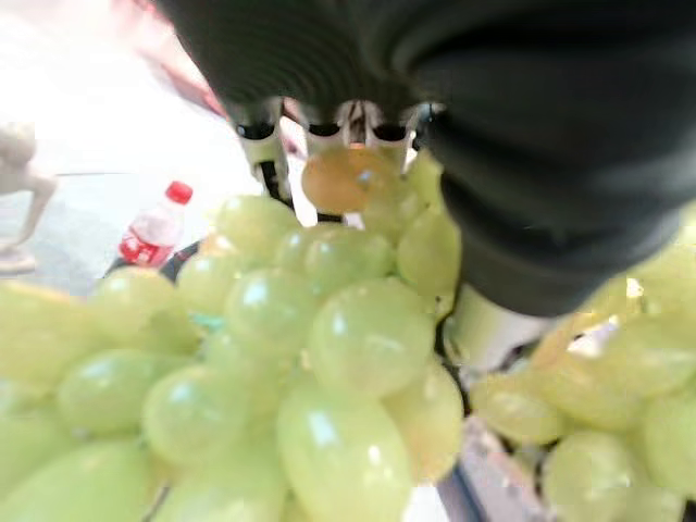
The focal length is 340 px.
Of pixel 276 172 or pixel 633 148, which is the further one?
pixel 276 172

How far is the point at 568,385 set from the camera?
101 mm

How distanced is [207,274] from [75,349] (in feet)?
0.119

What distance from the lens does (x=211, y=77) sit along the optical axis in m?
0.084

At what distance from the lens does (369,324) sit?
0.076m

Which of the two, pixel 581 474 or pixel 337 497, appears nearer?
pixel 337 497

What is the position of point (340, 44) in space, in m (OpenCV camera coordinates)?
(-0.003, -0.047, 0.067)

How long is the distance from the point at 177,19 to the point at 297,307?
6.5 centimetres

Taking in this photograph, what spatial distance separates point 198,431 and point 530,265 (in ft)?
0.258

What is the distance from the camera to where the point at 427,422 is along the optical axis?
0.084 metres

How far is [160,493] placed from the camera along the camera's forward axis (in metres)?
0.079

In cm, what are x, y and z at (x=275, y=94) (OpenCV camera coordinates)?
(-2.1, -4.8, 8.6)

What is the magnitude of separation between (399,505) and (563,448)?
6.2 centimetres

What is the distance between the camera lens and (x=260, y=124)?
0.108 meters

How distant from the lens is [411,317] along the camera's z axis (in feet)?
0.264

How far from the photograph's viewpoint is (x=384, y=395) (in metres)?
0.079

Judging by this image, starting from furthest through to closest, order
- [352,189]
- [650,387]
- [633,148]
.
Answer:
[352,189], [650,387], [633,148]

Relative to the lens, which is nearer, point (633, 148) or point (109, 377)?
point (633, 148)

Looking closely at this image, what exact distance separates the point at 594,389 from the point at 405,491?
2.53 inches

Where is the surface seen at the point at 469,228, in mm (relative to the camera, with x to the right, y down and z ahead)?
(22, -10, 66)

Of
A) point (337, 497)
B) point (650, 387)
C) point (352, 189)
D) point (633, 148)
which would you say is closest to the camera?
point (633, 148)

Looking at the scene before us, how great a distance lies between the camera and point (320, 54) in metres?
0.071

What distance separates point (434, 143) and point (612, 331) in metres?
0.082
